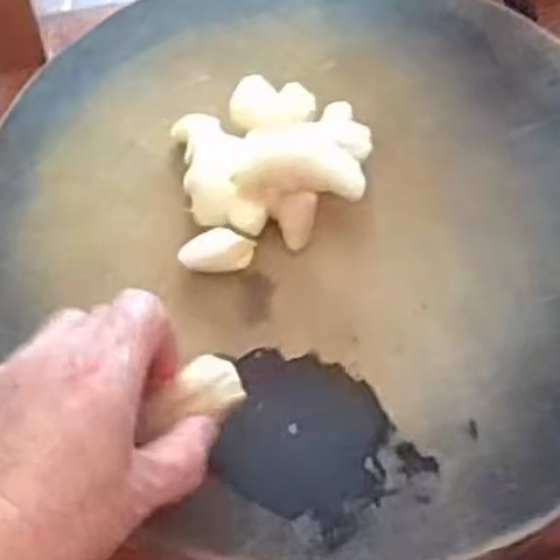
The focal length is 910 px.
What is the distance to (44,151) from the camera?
492 millimetres

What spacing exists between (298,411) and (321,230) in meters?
0.099

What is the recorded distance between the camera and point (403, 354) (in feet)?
1.420

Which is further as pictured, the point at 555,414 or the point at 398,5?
the point at 398,5

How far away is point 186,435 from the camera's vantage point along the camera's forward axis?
0.360 meters

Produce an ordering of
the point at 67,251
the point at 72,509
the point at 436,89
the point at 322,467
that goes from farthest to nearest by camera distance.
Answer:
1. the point at 436,89
2. the point at 67,251
3. the point at 322,467
4. the point at 72,509

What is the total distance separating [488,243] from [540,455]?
0.358ft

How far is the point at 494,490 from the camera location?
1.312 ft

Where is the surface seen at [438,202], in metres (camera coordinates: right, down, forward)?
(0.081, -0.040, 0.474)

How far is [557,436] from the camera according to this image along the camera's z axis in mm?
408

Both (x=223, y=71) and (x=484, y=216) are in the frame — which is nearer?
(x=484, y=216)

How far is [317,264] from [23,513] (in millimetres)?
208

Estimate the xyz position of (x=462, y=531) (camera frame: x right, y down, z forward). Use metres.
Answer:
(0.076, 0.106, 0.392)

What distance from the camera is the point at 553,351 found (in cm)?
42.7

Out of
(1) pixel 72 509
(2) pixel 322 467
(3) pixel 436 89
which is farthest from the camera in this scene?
(3) pixel 436 89

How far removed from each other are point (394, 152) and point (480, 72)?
0.242 ft

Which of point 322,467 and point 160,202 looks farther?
point 160,202

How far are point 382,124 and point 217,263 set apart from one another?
12.9 cm

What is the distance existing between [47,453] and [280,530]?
0.401 feet

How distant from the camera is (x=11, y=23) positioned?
1.770 ft

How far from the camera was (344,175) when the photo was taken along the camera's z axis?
436 mm

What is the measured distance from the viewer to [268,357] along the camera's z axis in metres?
0.433

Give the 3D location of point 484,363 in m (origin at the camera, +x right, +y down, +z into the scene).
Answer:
(0.094, 0.038, 0.428)
